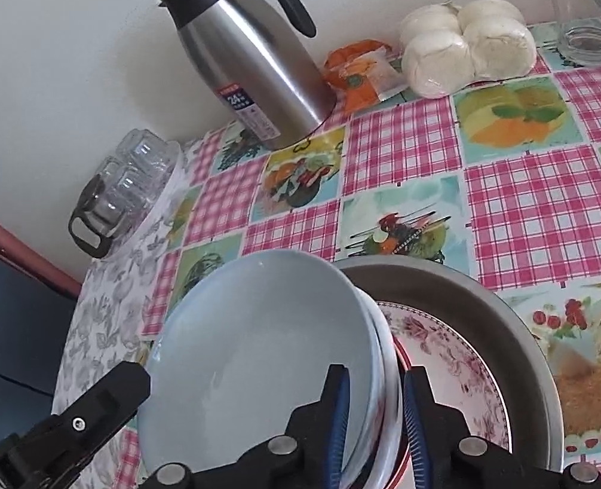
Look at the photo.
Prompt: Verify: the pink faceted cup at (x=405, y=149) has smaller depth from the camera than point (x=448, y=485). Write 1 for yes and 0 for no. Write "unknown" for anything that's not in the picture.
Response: unknown

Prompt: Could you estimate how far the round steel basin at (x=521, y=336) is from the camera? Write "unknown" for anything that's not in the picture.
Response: It's about 0.155 meters away.

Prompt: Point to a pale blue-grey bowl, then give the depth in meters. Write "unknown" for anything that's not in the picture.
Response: (x=258, y=348), 0.159 meters

